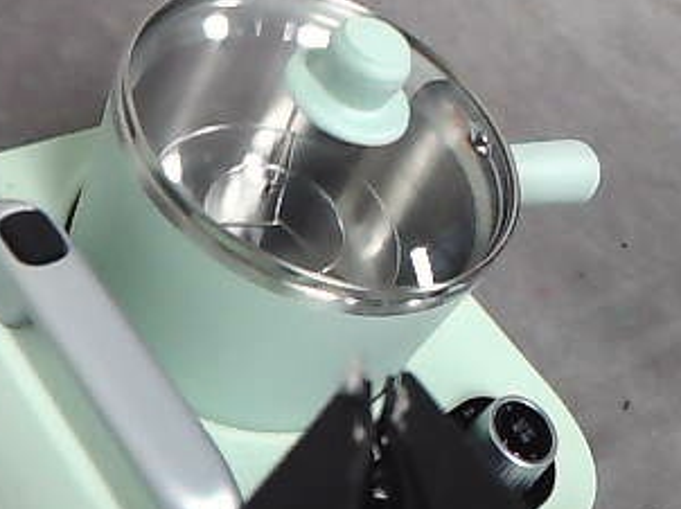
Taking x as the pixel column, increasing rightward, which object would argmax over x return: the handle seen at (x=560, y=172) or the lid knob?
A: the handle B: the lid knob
A: the handle
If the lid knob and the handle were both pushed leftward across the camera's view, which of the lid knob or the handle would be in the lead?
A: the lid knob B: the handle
A: the lid knob
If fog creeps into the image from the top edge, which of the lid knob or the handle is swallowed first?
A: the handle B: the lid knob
B: the lid knob
